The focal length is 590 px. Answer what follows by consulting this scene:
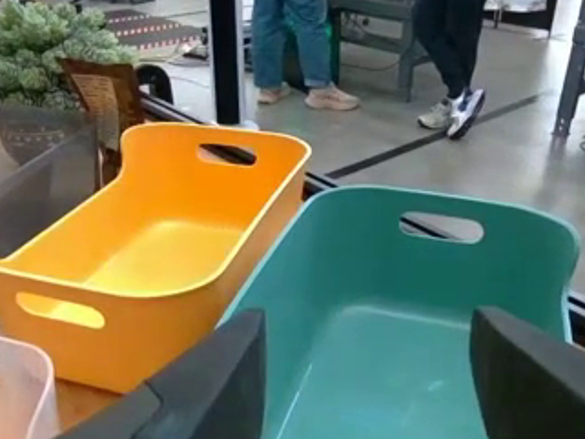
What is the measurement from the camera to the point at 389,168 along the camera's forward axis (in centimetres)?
274.7

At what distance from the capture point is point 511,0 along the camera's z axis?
5.323m

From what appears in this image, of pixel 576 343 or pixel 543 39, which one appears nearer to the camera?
pixel 576 343

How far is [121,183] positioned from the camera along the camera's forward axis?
1.399ft

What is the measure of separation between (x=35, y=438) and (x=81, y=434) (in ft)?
0.514

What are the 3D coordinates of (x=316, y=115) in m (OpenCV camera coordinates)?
(0.138, -0.591, 3.401)

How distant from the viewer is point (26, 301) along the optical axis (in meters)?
0.288

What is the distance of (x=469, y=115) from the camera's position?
125.65 inches

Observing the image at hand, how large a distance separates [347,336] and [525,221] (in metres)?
0.127

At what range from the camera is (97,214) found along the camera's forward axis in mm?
403

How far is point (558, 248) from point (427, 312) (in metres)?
0.096

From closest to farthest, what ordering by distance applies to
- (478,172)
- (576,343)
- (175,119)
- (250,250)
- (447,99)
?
(250,250) → (576,343) → (175,119) → (478,172) → (447,99)

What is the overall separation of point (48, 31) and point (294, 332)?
37.9 centimetres

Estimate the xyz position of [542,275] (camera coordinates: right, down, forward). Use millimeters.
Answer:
(140, 32, 326)

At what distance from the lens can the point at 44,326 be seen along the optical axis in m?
0.284

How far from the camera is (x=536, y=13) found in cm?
532.6

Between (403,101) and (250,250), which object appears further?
(403,101)

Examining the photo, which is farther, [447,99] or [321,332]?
[447,99]

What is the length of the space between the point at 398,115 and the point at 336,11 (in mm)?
967

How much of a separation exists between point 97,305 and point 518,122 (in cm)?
336.5

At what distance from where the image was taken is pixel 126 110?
519 millimetres

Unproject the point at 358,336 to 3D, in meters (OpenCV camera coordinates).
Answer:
(0.041, 0.073, 0.367)

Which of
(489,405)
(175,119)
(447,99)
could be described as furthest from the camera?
(447,99)
